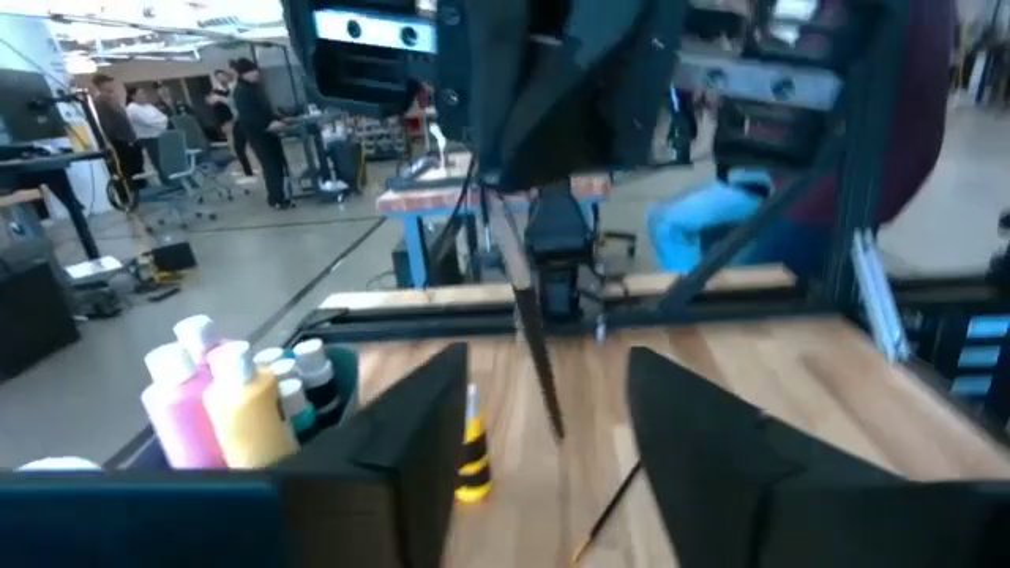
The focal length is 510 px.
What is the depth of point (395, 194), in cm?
172.1
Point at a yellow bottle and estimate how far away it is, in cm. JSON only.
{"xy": [254, 433], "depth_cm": 36.9}
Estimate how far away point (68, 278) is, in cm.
335.1
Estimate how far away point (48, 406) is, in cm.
237.1
